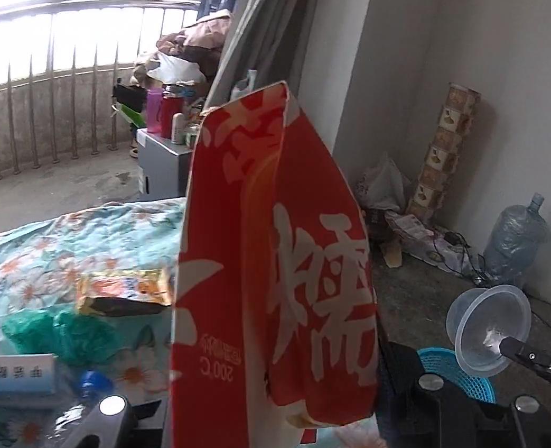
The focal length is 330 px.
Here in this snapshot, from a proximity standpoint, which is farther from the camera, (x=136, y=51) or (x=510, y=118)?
(x=136, y=51)

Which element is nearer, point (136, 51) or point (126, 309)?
point (126, 309)

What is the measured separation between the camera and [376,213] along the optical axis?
1420 millimetres

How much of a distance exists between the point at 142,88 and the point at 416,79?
1456 mm

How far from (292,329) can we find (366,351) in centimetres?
2.2

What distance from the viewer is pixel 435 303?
114.4cm

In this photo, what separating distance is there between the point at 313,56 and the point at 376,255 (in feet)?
3.082

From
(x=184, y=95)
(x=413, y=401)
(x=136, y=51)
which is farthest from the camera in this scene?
(x=136, y=51)

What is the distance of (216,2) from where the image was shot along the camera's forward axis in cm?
175.2

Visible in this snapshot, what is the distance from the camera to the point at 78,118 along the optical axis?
1.836 metres

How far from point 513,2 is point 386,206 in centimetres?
130.6

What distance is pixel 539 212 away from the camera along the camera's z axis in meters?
1.197

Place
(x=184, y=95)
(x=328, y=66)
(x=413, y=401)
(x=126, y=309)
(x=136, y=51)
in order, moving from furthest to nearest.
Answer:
(x=136, y=51), (x=328, y=66), (x=184, y=95), (x=126, y=309), (x=413, y=401)

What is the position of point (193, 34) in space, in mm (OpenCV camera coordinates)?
(-455, -985, 1450)

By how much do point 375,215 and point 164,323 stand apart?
4.038 feet

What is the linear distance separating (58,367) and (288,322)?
217 millimetres

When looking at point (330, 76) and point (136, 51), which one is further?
point (136, 51)

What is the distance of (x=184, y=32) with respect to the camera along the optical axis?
4.943ft

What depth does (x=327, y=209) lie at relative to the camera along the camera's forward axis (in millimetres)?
88

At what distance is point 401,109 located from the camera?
153.3cm

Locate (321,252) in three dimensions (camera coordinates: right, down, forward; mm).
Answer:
(12, 7, 85)

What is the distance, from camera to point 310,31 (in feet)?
4.220

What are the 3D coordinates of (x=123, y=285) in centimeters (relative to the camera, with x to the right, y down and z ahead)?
(-15.8, 6.0, 30.5)
